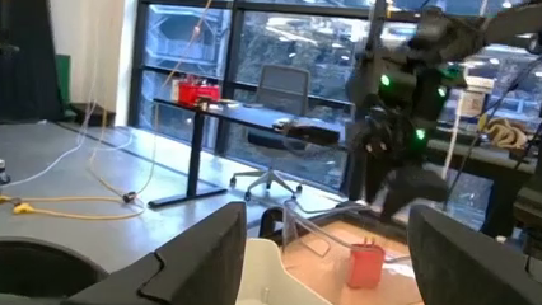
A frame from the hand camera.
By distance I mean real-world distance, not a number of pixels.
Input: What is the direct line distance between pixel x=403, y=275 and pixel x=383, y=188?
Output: About 16.1 cm
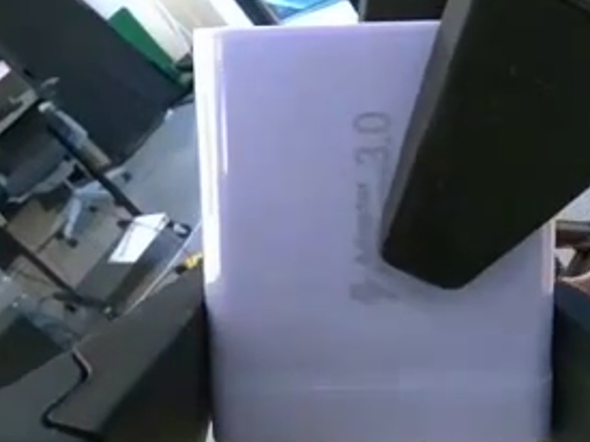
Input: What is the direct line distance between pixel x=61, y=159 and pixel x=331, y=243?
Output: About 389.2 cm
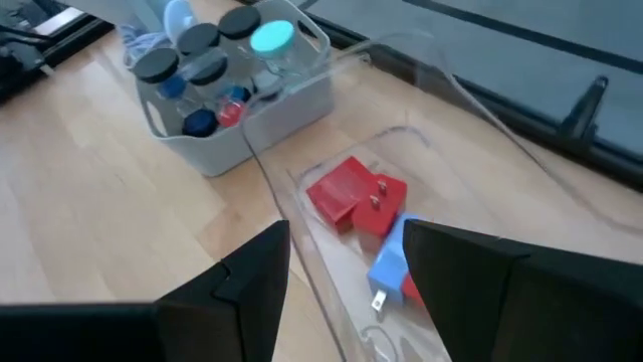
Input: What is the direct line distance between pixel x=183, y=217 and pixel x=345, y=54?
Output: About 27.9 cm
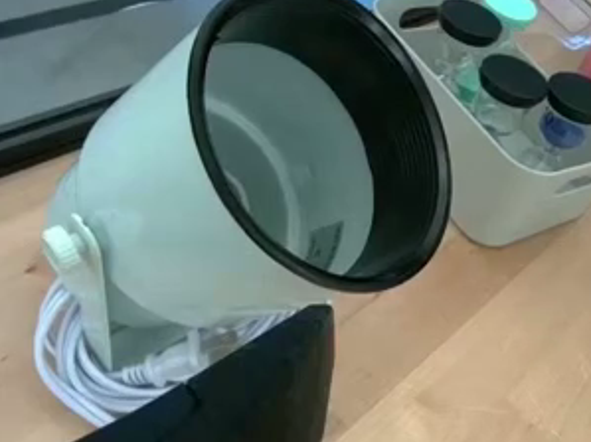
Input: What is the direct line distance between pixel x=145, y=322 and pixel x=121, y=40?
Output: About 172.1 cm
